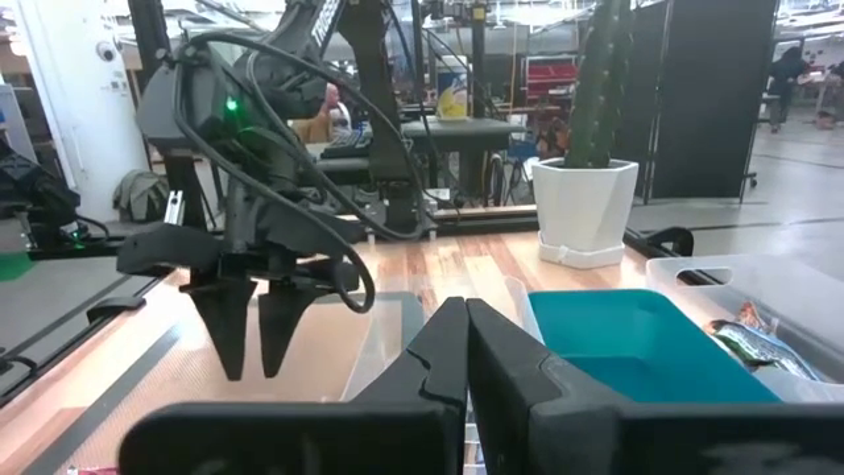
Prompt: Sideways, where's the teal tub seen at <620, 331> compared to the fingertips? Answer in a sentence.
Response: To line the gripper up with the teal tub seen at <620, 331>, it needs to move 17.7 centimetres to the right.

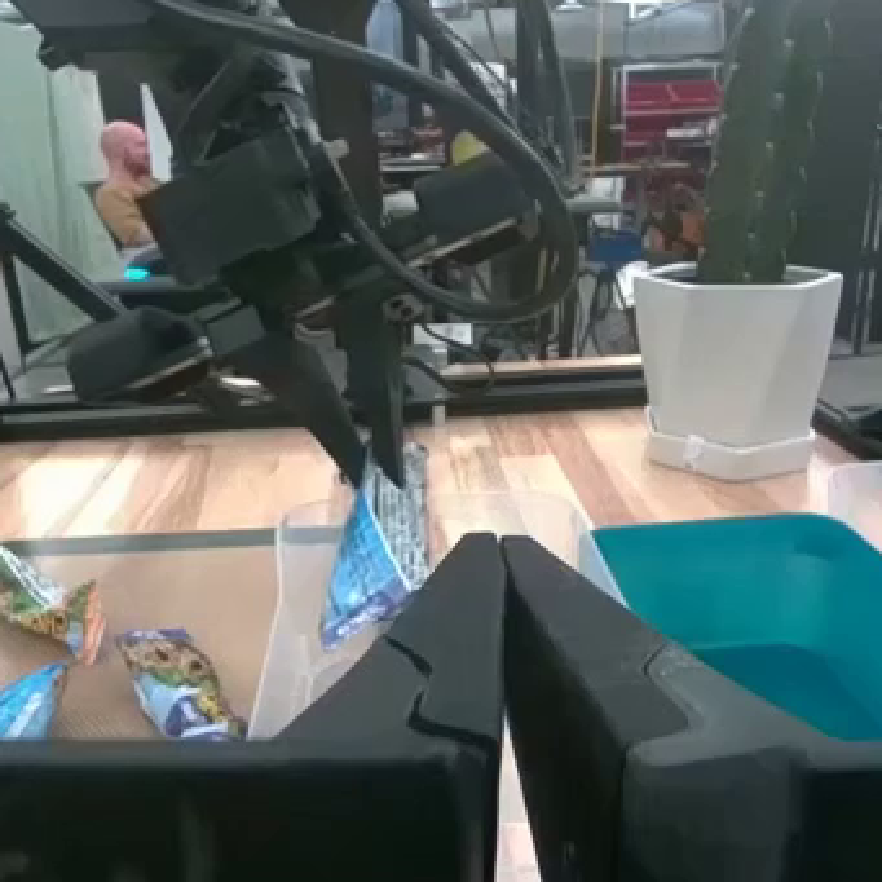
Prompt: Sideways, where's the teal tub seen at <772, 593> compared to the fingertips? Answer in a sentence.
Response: To line the gripper up with the teal tub seen at <772, 593>, it needs to move 16.3 centimetres to the right.

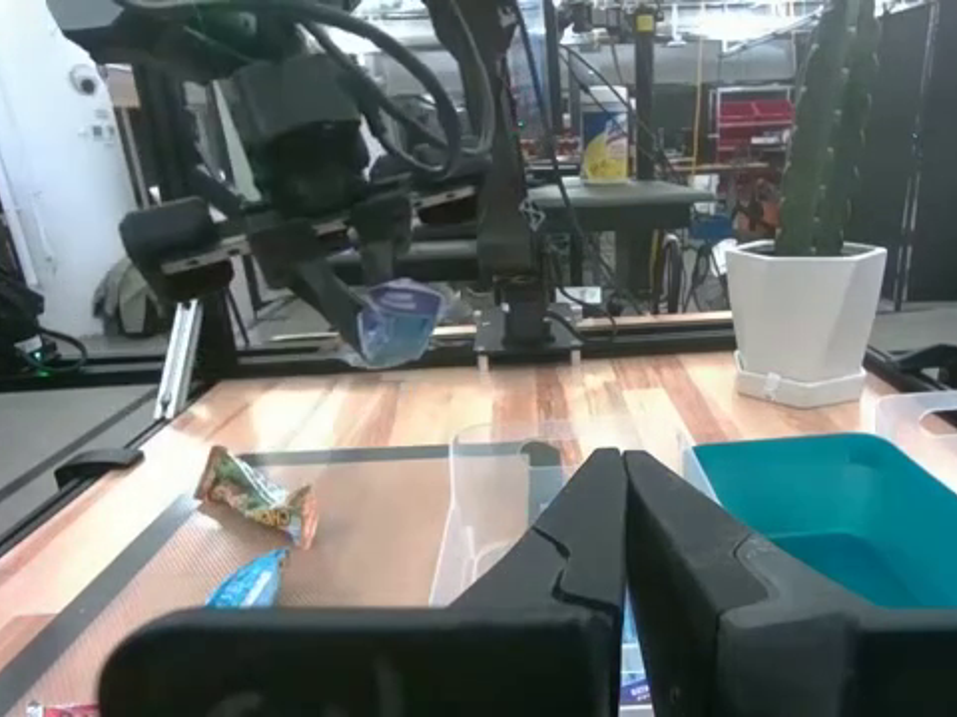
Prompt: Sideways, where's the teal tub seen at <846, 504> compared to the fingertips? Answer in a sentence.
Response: To line the gripper up with the teal tub seen at <846, 504>, it needs to move 17.2 centimetres to the right.

